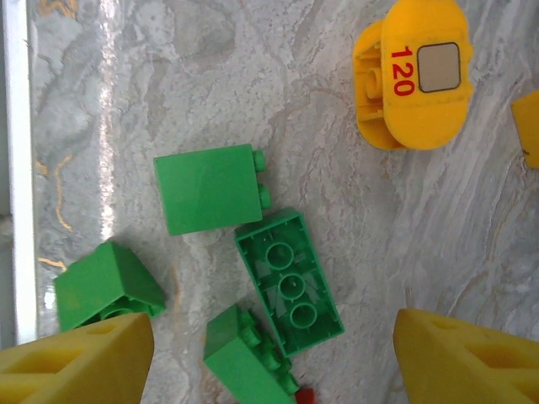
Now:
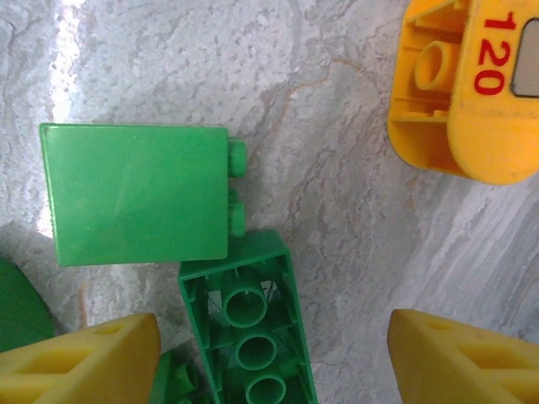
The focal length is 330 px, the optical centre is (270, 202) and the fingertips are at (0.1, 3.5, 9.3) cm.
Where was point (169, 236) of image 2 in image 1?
[227, 210]
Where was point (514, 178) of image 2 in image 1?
[439, 143]
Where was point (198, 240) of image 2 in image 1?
[243, 210]
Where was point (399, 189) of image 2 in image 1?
[376, 167]
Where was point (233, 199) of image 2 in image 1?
[261, 187]
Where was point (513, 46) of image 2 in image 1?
[414, 64]
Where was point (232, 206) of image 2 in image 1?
[261, 189]
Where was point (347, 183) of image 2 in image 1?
[337, 168]
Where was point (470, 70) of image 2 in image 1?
[389, 83]
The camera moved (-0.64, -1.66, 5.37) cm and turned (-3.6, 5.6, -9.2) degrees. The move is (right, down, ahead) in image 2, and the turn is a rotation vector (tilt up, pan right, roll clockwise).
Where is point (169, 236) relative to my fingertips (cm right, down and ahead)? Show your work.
Match in image 1: (227, 210)
Lens distortion: small
Without the rotation = (227, 210) rotated by (3.6, -5.6, 9.2) degrees = (195, 180)
Parallax in y = 180 - 236 = -56 px
Pixels from centre = 180 - 202 = -22 px
Depth = (focal length * move down - pixels from centre * move ahead) / parallax = (330 * (-1.66) - (-22) * 5.37) / (-56) = (-547.8 - (-118.14)) / (-56) = -429.66 / (-56) = 7.7 cm
Right of the camera = (x - centre x) * depth / focal length = (169 - 270) * 7.7 / 330 = -2.4 cm
Down from the camera = (y - centre y) * depth / focal length = (236 - 202) * 7.7 / 330 = 0.8 cm
From the fingertips = (right, down, depth) - fingertips = (-2.4, 0.8, 7.7) - (0.1, 3.5, 9.3) = (-2.5, -2.7, -1.6) cm
Would closing now pinch that exact spot? no
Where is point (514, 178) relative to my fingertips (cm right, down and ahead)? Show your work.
Match in image 1: (439, 143)
Lens distortion: small
Without the rotation = (439, 143) rotated by (3.6, -5.6, 9.2) degrees = (410, 149)
Parallax in x = 410 - 514 = -104 px
Pixels from centre = 410 - 270 = 140 px
Depth = (focal length * move right - pixels from centre * move ahead) / parallax = (330 * (-0.64) - 140 * 5.37) / (-104) = (-211.2 - 751.8) / (-104) = -963 / (-104) = 9.3 cm
Right of the camera ≈ 7.0 cm
Down from the camera ≈ -0.7 cm
From the fingertips = (right, down, depth) - fingertips = (7.0, -0.7, 9.3) - (0.1, 3.5, 9.3) = (6.9, -4.2, 0.0) cm
Would closing now pinch that exact spot? no
